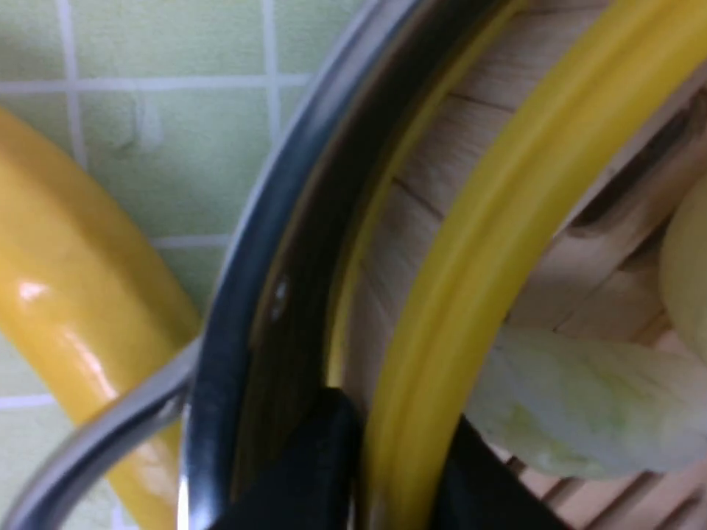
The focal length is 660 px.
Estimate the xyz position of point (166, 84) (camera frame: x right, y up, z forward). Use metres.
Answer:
(-0.042, 0.041, 0.152)

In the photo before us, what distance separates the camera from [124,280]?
5.10 inches

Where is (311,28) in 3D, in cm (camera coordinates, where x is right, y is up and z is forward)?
(-1.0, 5.4, 15.3)

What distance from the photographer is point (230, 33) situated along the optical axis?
0.498ft

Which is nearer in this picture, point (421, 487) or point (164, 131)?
point (421, 487)

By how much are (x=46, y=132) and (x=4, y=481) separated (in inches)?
3.27

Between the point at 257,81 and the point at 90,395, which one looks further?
the point at 257,81

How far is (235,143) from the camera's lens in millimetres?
155

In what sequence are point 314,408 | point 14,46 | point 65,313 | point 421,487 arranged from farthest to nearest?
point 14,46 → point 65,313 → point 314,408 → point 421,487

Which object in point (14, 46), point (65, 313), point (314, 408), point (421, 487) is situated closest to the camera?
point (421, 487)

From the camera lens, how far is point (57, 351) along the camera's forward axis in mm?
127

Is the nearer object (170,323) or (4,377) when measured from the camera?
(170,323)

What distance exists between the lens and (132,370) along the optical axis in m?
0.128

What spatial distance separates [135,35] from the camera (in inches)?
5.90

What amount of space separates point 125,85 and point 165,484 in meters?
0.087

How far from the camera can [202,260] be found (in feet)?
0.523

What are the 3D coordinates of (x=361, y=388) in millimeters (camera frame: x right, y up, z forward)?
(1, -19, 104)

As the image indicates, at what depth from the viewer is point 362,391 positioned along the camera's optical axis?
0.337 ft

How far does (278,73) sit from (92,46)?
0.134 ft

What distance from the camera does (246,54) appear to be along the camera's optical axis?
15.3 centimetres

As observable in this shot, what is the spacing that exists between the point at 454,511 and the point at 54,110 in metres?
0.124
